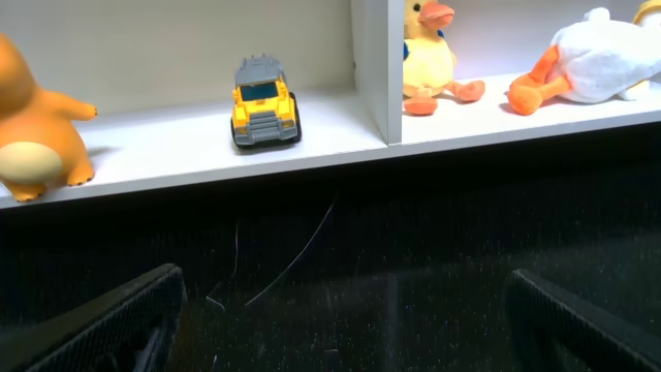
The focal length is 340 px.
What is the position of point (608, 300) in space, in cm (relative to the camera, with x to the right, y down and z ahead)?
(22.2, 8.8, 25.8)

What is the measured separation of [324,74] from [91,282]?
0.361 m

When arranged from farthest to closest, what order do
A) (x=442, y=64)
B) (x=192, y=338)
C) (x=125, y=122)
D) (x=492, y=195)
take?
(x=125, y=122), (x=492, y=195), (x=442, y=64), (x=192, y=338)

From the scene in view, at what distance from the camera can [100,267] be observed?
13.53 inches

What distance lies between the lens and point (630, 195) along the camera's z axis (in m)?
0.361

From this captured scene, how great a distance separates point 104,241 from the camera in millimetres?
378

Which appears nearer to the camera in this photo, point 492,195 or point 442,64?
point 442,64

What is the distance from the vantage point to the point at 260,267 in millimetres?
323

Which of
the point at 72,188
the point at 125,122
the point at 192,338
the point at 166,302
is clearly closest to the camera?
the point at 166,302

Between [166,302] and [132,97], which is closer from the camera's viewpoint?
[166,302]

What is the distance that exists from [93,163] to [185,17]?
207 millimetres

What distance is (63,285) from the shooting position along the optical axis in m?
0.325

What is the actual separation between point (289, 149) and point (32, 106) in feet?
0.688

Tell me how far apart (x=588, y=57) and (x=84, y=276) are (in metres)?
0.525

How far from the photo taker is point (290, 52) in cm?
43.6

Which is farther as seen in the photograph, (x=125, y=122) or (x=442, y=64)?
(x=125, y=122)

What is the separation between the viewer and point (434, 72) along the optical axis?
1.119 ft

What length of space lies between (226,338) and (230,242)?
117 mm

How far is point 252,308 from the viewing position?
283 millimetres

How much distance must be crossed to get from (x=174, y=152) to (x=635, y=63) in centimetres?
43.9

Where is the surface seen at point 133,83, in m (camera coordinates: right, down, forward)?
(-0.250, -0.137, 0.439)

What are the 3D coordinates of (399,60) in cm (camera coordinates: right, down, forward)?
(6.2, -10.3, 27.3)

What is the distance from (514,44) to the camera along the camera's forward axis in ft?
1.366
